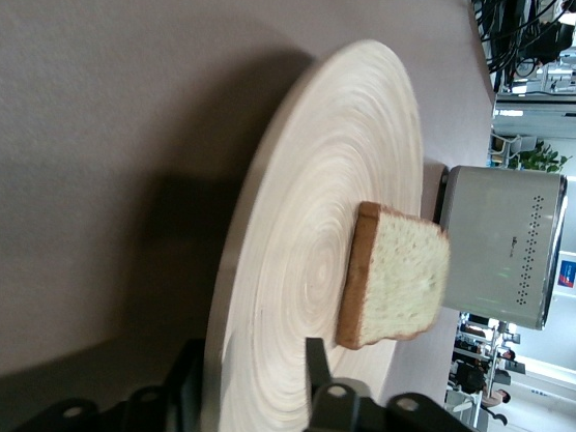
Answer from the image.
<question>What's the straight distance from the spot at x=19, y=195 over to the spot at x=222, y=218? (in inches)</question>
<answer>roughly 3.9 in</answer>
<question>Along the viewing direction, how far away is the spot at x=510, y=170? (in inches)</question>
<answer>roughly 24.8 in</answer>
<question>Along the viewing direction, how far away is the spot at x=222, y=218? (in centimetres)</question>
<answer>roughly 20.9 cm</answer>
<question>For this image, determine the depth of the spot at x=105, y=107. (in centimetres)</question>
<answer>roughly 14.6 cm</answer>
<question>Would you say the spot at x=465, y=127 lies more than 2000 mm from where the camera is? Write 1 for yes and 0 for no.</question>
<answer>0</answer>
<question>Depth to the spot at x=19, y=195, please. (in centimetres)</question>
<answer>roughly 12.5 cm</answer>
